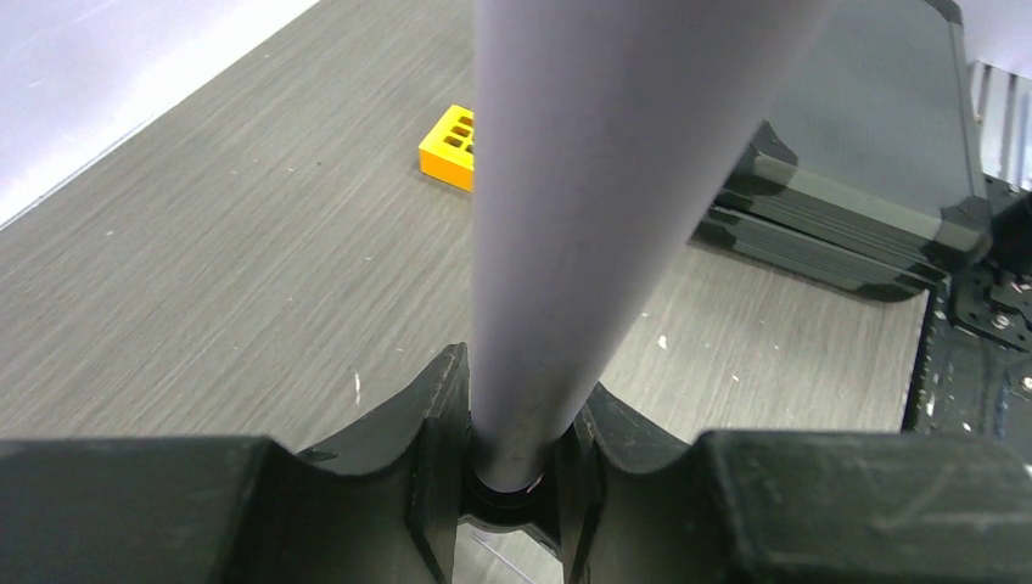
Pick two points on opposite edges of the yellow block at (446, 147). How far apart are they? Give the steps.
Physical size ≈ 6.7 cm
Endpoints: (446, 112), (446, 181)
Size in the image = 181 - 112 = 69 px
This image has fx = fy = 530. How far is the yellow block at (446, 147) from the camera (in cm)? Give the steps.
Depth = focal length × physical size / size in the image = 530 × 6.7 / 69 = 51.5 cm
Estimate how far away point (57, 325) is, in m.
0.394
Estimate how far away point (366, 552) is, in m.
0.058
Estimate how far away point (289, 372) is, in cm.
39.1
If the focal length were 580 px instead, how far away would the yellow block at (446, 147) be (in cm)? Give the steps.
Depth = focal length × physical size / size in the image = 580 × 6.7 / 69 = 56.3 cm
